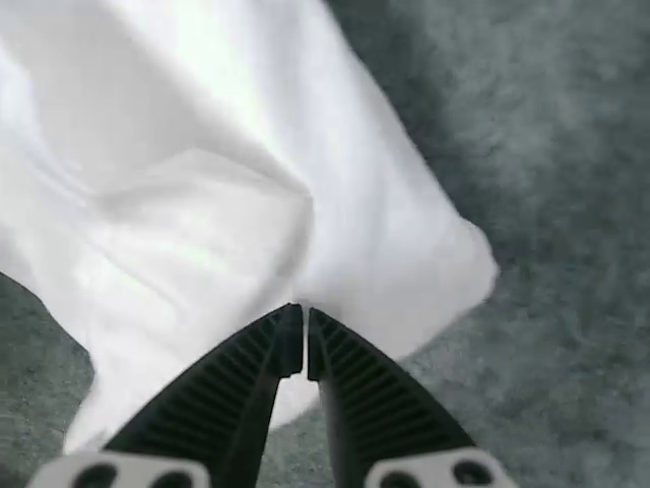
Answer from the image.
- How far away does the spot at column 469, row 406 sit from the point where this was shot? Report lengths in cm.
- Depth: 19.2 centimeters.
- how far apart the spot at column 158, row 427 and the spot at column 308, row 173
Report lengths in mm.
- ~78 millimeters
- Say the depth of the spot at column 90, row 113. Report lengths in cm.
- That's 14.2 centimeters.
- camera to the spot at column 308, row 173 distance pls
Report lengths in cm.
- 13.4 centimeters from the camera.
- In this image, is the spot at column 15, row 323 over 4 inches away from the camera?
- yep
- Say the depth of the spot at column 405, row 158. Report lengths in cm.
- Roughly 13.1 centimeters from the viewpoint.
